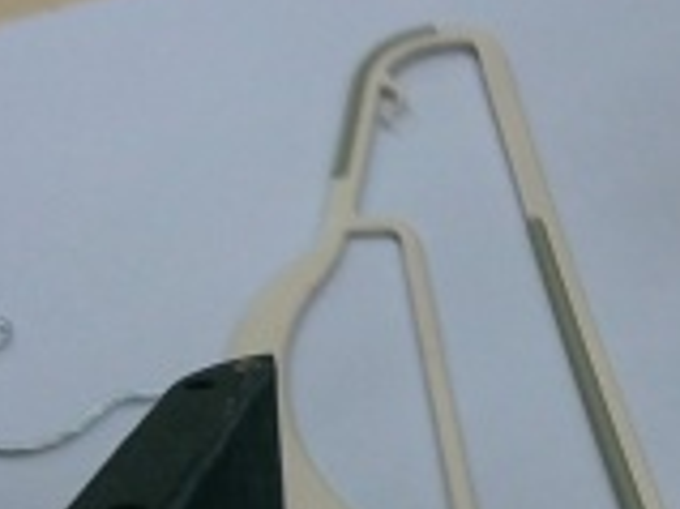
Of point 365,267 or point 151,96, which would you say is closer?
point 365,267

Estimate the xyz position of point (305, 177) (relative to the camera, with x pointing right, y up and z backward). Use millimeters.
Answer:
(-12, 30, -380)

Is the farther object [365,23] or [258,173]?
[365,23]

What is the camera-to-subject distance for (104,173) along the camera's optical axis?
1.234 feet

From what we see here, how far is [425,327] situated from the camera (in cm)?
32.1

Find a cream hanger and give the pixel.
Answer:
(446, 404)

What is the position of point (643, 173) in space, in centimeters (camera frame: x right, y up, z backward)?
(13.2, 3.6, -39.5)

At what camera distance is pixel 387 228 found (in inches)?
14.05

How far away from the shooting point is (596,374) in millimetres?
307

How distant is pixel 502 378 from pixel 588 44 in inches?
9.03

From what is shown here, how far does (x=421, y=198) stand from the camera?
37.4cm

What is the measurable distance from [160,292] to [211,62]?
145 mm

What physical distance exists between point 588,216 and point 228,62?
0.578 feet

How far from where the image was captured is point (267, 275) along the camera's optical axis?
338mm

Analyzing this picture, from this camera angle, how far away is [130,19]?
1.507 feet

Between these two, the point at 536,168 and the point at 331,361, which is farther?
the point at 536,168

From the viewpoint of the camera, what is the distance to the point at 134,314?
32.2 cm

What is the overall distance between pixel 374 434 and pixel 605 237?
136mm
